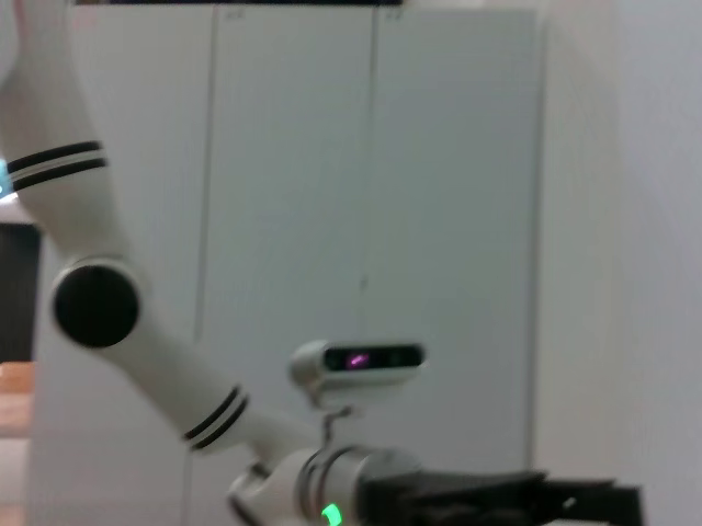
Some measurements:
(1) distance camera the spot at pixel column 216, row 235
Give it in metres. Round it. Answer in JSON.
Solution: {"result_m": 1.4}
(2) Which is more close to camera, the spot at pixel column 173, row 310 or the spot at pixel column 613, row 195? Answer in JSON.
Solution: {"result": "spot at pixel column 613, row 195"}
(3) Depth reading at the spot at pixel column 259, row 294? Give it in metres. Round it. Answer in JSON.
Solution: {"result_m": 1.4}
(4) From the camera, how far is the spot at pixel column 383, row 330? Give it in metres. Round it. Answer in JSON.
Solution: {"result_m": 1.4}
